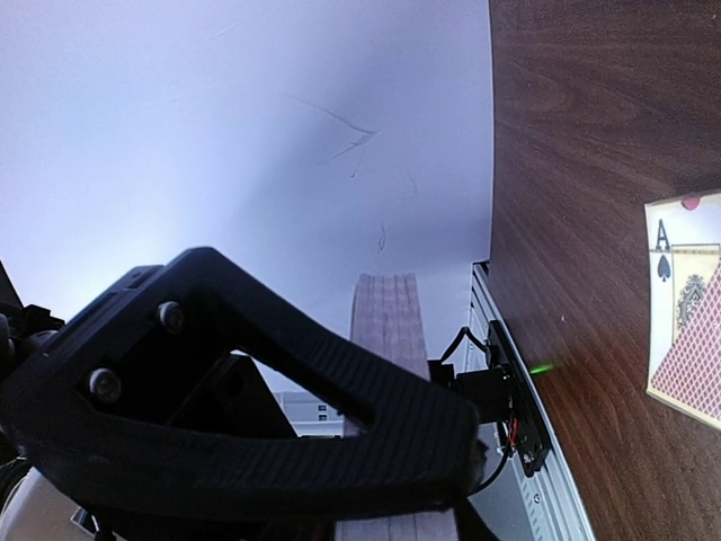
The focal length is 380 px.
Input: What's the distance from my viewpoint to the spot at (478, 392)?
Output: ~15.2 inches.
Input: Q: distance between the spot at (190, 77) and the spot at (613, 56)?
Output: ~18.5 inches.
Input: Using depth, how far is the spot at (273, 90) from the spot at (478, 392)?
Output: ~17.0 inches.
